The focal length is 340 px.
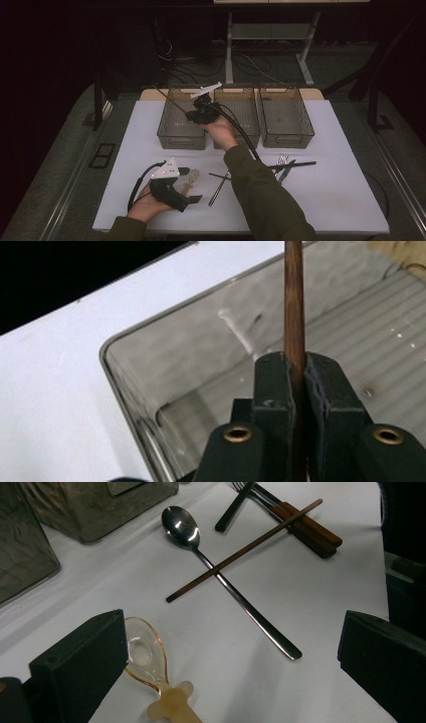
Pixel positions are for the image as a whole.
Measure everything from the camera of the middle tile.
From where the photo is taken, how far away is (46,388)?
0.914ft

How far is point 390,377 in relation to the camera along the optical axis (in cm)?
22.0

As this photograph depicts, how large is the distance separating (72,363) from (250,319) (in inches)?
5.93

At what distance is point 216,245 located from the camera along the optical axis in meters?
0.342

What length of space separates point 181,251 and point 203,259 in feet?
0.093

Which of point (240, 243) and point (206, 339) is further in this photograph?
point (240, 243)

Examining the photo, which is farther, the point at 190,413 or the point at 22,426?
the point at 22,426

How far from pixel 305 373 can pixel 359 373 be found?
156 mm

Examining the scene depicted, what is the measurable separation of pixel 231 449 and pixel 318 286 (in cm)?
20.2

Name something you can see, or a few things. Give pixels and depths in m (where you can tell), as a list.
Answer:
- chopstick [291, 260]
- bare bin [185, 314]: 0.200 m

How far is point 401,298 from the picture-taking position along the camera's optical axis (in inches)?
10.09

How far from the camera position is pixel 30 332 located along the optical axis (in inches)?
12.47

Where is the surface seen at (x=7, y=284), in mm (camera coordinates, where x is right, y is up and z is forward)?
(-205, 78, 373)

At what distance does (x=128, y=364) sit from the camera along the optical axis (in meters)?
0.202

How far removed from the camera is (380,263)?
0.259m

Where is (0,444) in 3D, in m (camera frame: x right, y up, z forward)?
(-0.144, -0.057, 0.257)

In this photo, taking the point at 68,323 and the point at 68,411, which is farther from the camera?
the point at 68,323

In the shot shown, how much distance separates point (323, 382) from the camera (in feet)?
0.262
